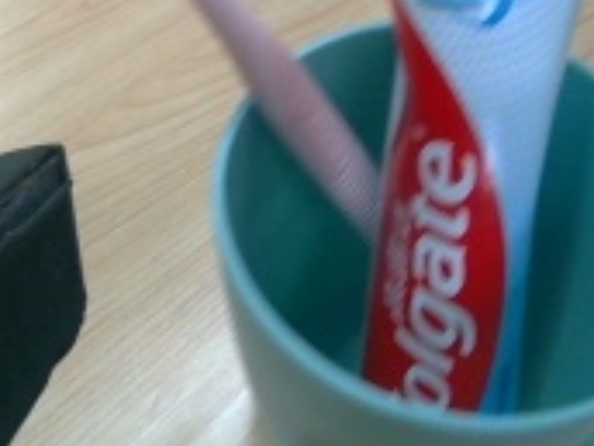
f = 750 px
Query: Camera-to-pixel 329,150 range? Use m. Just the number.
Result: 0.146
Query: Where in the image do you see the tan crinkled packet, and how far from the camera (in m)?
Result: Tan crinkled packet not visible.
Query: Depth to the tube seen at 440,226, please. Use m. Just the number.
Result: 0.130
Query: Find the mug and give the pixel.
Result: 450,423
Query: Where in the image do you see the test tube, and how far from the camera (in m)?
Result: No test tube in view.
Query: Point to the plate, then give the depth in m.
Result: Can't see any plate.
